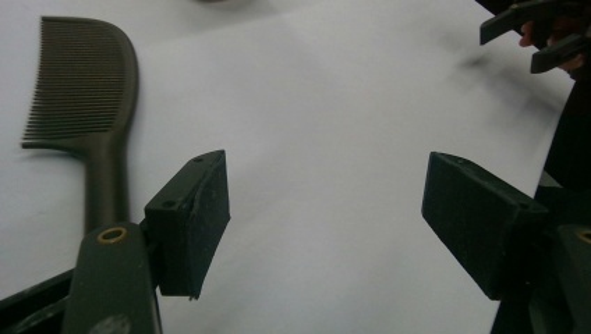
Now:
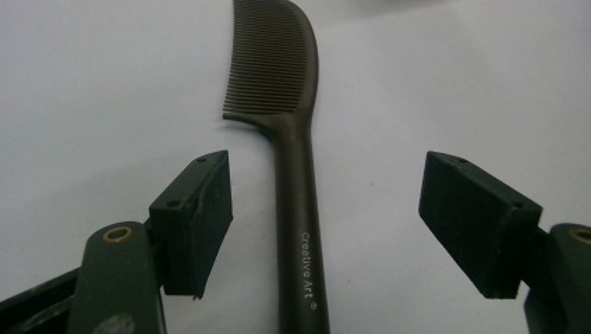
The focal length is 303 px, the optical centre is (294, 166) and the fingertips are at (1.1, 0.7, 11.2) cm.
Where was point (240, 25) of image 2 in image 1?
[48, 51]
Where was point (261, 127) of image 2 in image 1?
[71, 151]
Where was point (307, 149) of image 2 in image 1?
[120, 165]
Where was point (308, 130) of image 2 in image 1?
[123, 146]
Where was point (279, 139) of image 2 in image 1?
[89, 160]
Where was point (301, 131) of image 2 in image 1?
[113, 149]
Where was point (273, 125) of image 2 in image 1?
[83, 147]
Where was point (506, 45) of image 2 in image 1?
[335, 47]
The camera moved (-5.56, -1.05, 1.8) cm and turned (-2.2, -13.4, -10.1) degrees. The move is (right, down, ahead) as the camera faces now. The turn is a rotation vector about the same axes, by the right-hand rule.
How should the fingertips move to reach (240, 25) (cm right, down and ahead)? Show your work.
In image 1: (48, 51)
Lens distortion: small
Without the rotation = (48, 51) rotated by (2.2, 13.4, 10.1) degrees = (166, 23)
Disparity in x = 166 - 240 = -74 px
Pixels from centre = 166 - 294 = -128 px
Depth = (focal length * move right - pixels from centre * move ahead) / disparity = (303 * (-5.56) - (-128) * 1.8) / (-74) = (-1684.68 - (-230.4)) / (-74) = -1454.28 / (-74) = 19.7 cm
Right of the camera = (x - centre x) * depth / focal length = (240 - 294) * 19.7 / 303 = -3.5 cm
Down from the camera = (y - centre y) * depth / focal length = (25 - 166) * 19.7 / 303 = -9.2 cm
Offset = (right, down, depth) - fingertips = (-3.5, -9.2, 19.7) - (1.1, 0.7, 11.2) = (-4.6, -9.9, 8.5) cm
Is that point where the fingertips would close? no
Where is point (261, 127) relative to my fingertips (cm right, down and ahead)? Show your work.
In image 1: (71, 151)
Lens distortion: small
Without the rotation = (71, 151) rotated by (2.2, 13.4, 10.1) degrees = (171, 113)
Disparity in x = 171 - 261 = -90 px
Pixels from centre = 171 - 294 = -123 px
Depth = (focal length * move right - pixels from centre * move ahead) / disparity = (303 * (-5.56) - (-123) * 1.8) / (-90) = (-1684.68 - (-221.4)) / (-90) = -1463.28 / (-90) = 16.3 cm
Right of the camera = (x - centre x) * depth / focal length = (261 - 294) * 16.3 / 303 = -1.8 cm
Down from the camera = (y - centre y) * depth / focal length = (127 - 166) * 16.3 / 303 = -2.1 cm
Offset = (right, down, depth) - fingertips = (-1.8, -2.1, 16.3) - (1.1, 0.7, 11.2) = (-2.9, -2.8, 5.1) cm
Is that point where the fingertips would close? no
